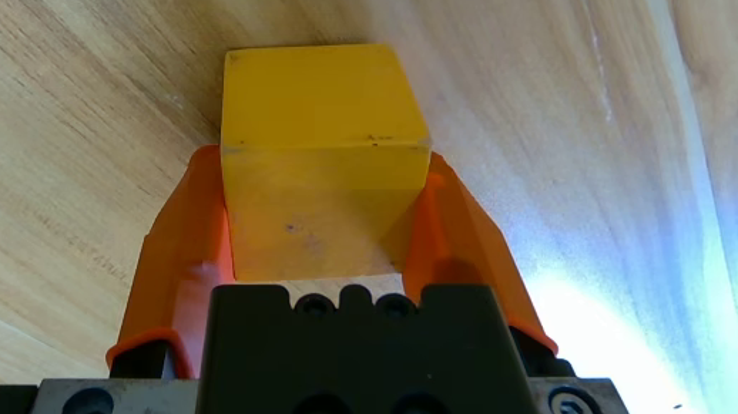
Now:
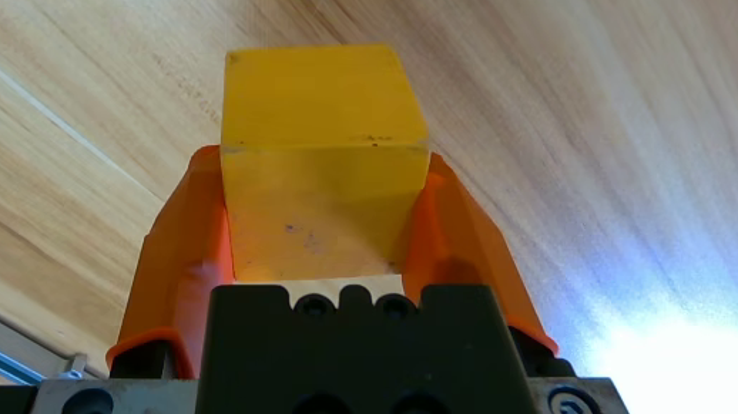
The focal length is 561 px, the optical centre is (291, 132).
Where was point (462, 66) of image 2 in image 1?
hidden
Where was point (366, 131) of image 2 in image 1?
moved
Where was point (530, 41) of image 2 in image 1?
hidden
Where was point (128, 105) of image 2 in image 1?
[8, 264]
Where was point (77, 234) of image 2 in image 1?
out of view
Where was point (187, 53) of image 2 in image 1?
[78, 214]
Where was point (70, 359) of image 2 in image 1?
out of view
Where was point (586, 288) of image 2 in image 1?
hidden
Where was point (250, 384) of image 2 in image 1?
on the gripper
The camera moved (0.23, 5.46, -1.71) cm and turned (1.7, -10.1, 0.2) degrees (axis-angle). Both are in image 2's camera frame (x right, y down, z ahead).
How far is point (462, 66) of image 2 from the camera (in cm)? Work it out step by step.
In image 1: hidden, so can't triangulate
Estimated depth ≈ 18.5 cm
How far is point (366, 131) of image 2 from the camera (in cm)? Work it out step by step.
In image 1: it moved, so can't triangulate
Estimated depth ≈ 11.3 cm
